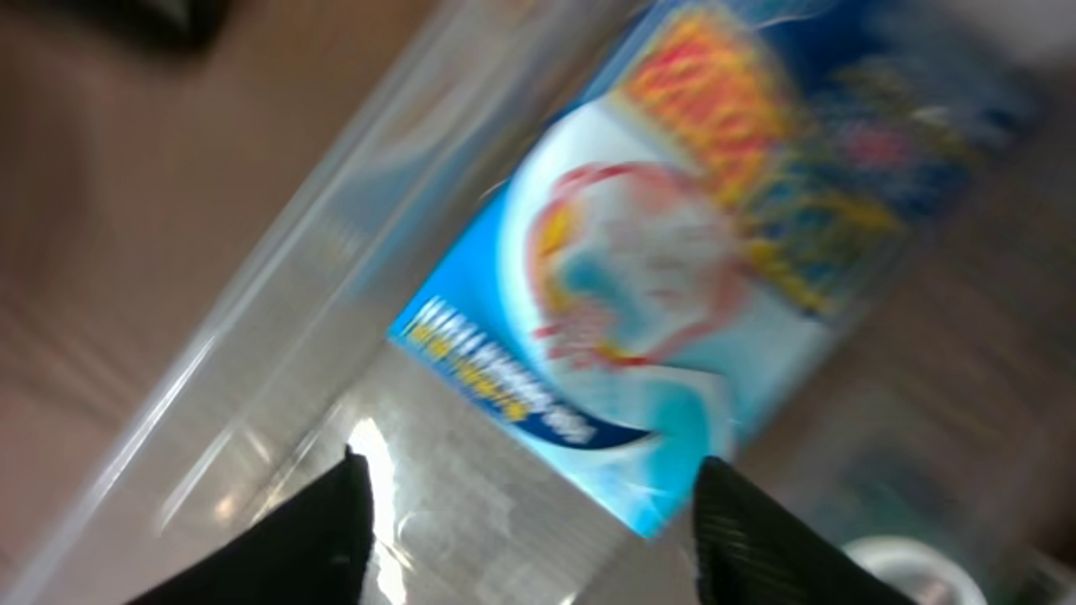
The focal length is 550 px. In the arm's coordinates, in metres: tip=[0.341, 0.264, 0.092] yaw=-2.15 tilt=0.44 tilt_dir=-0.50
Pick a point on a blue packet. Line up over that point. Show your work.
Blue packet: at (775, 135)
Spot straight below the gripper: (541, 418)
Error right in the picture ≈ 0.066 m
Error up in the picture ≈ 0.083 m
Picture right, in the arm's axes = (cos(yaw), sin(yaw)) = (cos(-2.15), sin(-2.15)) = (-0.547, -0.837)
Picture up, in the arm's axes = (-sin(yaw), cos(yaw)) = (0.837, -0.547)
Move = error right × picture right + error up × picture up = 0.066 × (-0.547, -0.837) + 0.083 × (0.837, -0.547) = (0.033, -0.101) m
New position = tip + move = (0.341, 0.264) + (0.033, -0.101) = (0.374, 0.163) m
Distance to move = √(0.033² + (-0.101)²) = 0.106 m
Already lined up (within 0.02 m)? 0.106 ≥ 0.02, so no
